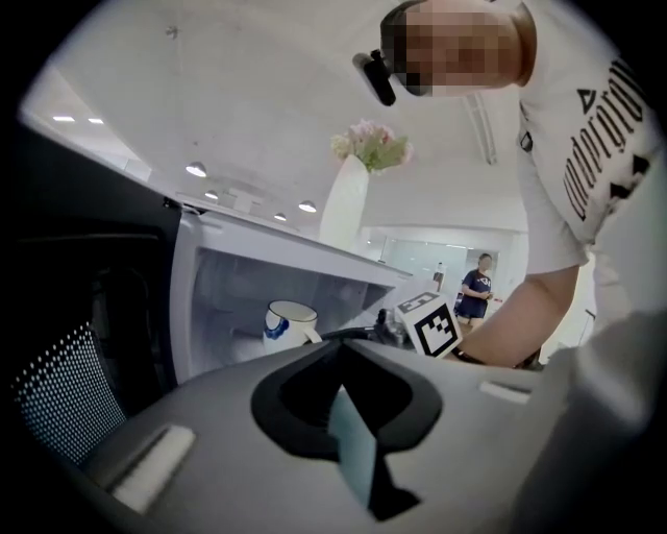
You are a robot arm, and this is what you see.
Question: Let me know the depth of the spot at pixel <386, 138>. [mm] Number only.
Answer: 260

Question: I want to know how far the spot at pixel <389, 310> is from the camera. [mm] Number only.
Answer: 231

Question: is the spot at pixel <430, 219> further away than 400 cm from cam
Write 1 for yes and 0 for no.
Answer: 0

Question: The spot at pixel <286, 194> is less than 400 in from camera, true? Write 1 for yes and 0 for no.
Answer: 1

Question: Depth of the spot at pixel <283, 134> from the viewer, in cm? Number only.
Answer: 307.8

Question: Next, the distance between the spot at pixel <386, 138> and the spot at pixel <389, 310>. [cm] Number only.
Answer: 33.0

